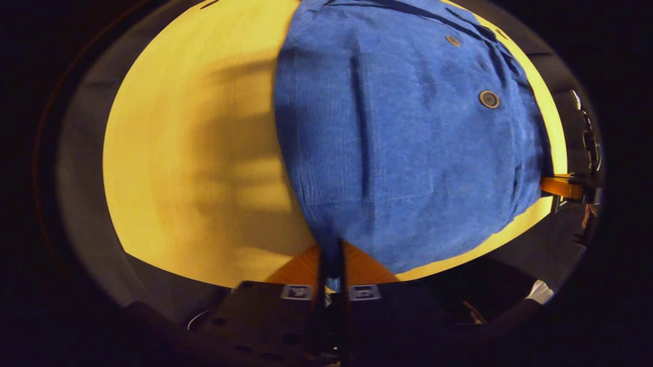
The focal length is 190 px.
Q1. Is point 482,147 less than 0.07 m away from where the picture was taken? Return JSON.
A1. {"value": false}

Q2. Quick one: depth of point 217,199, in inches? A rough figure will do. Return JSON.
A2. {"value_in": 6}

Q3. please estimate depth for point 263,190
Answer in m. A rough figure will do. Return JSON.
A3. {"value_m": 0.14}

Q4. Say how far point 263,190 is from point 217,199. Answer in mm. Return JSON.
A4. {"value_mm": 50}

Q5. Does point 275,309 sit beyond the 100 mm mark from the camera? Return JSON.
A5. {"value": false}

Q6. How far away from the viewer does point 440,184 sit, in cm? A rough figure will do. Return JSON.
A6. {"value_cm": 14}

